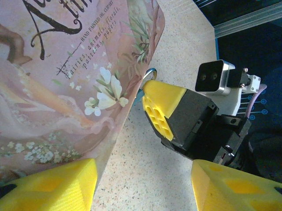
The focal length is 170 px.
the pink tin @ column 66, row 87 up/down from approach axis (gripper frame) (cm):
3.9 up
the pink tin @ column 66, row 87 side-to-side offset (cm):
4.3 left
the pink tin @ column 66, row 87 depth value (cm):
9.4
